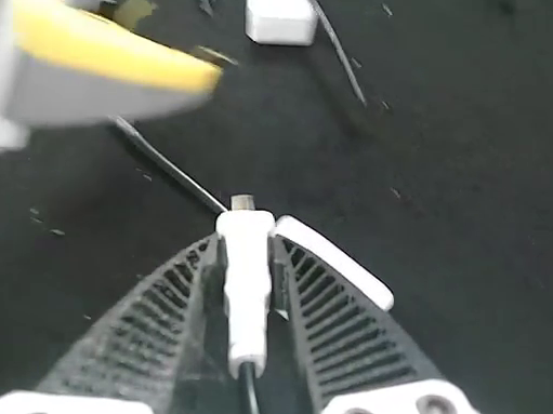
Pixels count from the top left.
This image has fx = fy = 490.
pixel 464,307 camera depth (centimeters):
19.2
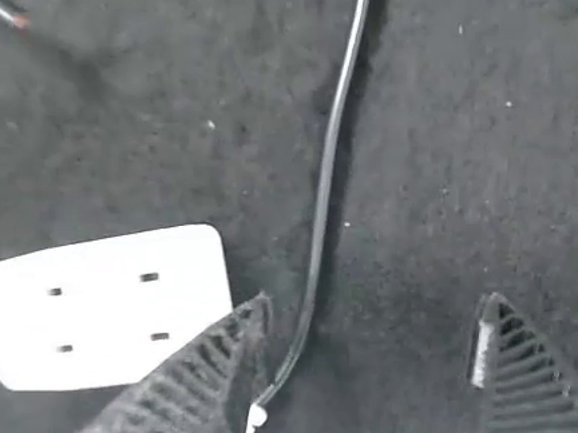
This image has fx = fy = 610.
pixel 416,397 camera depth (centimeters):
13.1
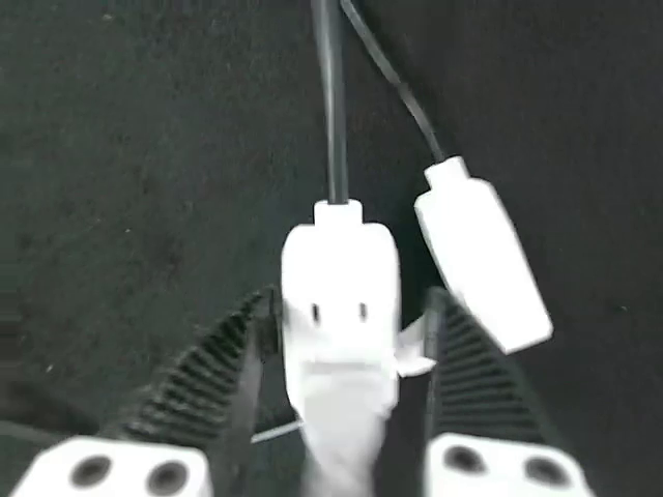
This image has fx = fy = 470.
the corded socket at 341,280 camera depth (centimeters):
11.3
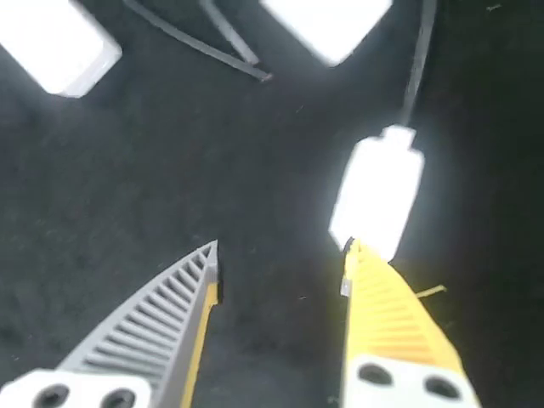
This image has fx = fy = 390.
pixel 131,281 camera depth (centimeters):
19.3
